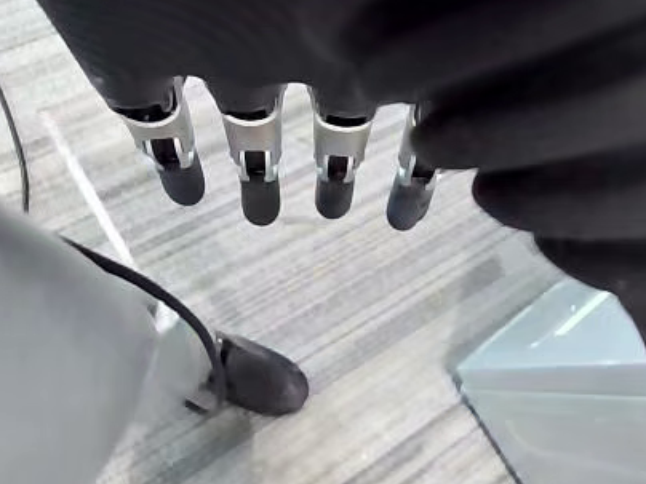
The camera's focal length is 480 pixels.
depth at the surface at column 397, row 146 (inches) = 25.2
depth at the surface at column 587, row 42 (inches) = 1.9
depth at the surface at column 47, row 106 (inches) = 22.3
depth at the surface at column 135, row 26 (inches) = 2.6
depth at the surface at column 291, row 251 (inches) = 22.7
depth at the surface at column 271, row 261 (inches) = 22.4
